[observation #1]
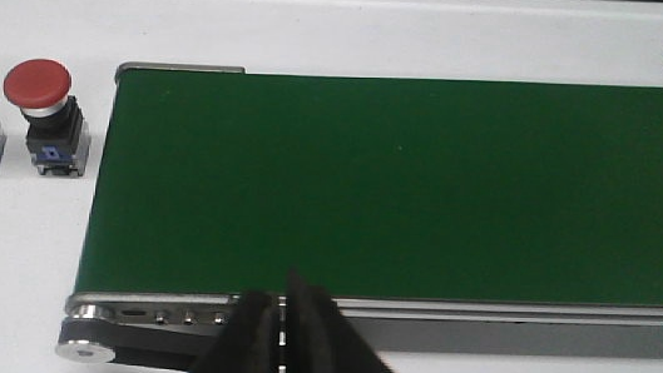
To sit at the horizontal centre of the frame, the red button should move right.
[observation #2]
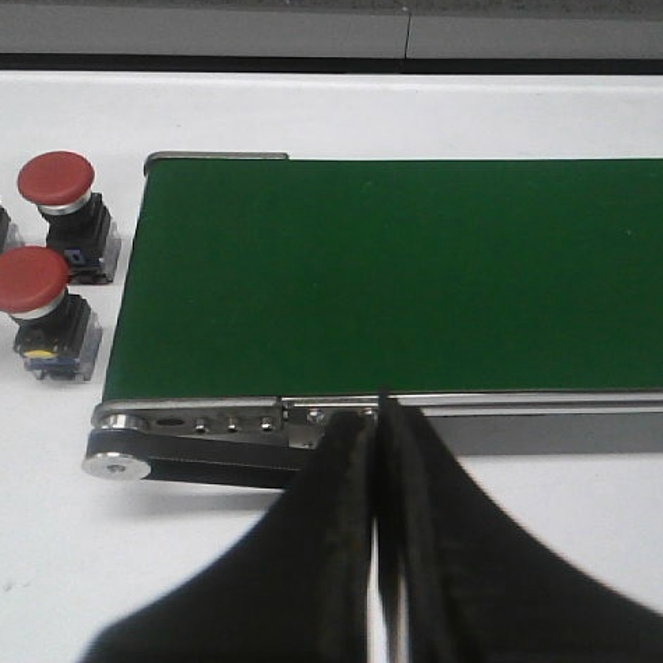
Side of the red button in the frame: left.
